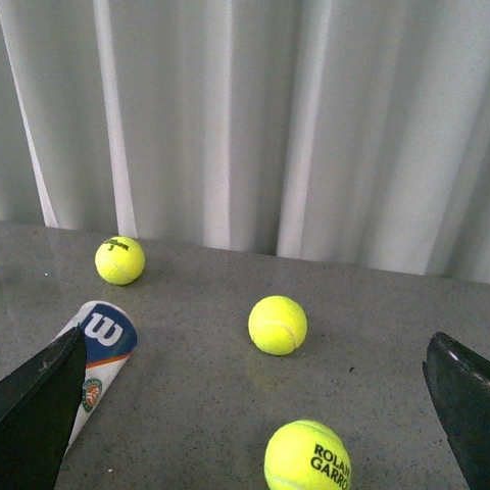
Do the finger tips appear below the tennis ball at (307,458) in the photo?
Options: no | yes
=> no
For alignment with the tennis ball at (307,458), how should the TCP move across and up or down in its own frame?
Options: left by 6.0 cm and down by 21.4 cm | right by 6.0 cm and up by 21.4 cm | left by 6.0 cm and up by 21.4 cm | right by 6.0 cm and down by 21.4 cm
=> right by 6.0 cm and down by 21.4 cm
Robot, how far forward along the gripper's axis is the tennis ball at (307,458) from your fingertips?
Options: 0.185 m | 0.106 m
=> 0.106 m
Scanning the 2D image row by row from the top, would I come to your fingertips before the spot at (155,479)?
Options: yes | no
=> yes
